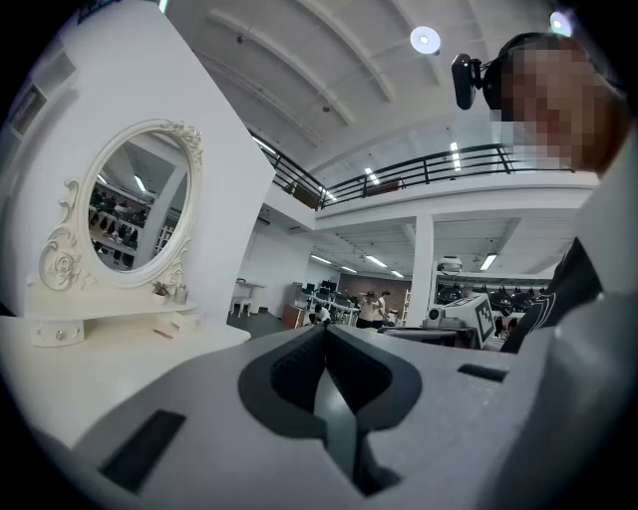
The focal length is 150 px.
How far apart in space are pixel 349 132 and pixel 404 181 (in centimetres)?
275.8

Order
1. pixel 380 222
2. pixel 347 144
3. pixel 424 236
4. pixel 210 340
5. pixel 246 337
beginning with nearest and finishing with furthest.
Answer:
pixel 210 340, pixel 246 337, pixel 424 236, pixel 380 222, pixel 347 144

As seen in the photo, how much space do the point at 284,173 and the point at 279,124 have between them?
9.478 feet

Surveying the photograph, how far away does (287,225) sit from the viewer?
13.630 ft

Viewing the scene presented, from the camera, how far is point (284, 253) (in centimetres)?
432.6

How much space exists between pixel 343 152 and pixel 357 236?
8.336 feet

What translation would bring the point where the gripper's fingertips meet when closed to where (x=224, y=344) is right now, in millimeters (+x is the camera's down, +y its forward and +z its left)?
(343, 419, 425)

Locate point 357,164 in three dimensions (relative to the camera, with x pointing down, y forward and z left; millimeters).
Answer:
(-3021, 4626, -1241)

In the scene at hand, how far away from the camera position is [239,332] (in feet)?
2.338

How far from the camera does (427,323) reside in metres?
0.202

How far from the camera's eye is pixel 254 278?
3.661 meters

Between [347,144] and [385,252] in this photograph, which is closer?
[347,144]

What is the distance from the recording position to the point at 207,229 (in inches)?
34.23

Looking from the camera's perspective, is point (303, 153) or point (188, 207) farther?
point (303, 153)

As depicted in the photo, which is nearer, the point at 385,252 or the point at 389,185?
the point at 389,185

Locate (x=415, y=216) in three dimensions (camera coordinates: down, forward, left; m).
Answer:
(-0.549, 2.008, -1.411)

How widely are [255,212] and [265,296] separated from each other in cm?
322.7

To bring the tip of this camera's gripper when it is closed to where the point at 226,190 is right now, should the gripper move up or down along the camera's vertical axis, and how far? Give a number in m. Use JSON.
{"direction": "up", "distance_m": 0.516}

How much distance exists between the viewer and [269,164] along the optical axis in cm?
123.5

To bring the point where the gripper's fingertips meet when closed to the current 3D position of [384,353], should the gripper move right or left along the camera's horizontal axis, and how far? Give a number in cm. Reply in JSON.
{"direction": "right", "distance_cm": 2.2}

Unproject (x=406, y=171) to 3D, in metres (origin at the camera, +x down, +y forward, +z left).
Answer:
(-1.657, 2.599, -1.731)

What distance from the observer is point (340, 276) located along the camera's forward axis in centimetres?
641.5

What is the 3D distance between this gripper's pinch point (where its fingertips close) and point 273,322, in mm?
3771

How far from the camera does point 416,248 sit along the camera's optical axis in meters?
1.862

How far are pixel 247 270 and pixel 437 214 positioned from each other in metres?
4.002

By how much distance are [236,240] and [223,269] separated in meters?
0.235

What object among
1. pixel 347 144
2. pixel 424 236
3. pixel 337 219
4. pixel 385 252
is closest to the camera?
pixel 424 236
